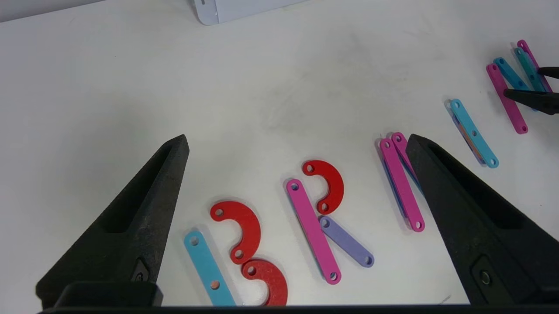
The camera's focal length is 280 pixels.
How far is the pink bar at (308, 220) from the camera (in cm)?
32.2
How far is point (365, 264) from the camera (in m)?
0.344
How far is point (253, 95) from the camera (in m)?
0.359
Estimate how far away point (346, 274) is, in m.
0.340
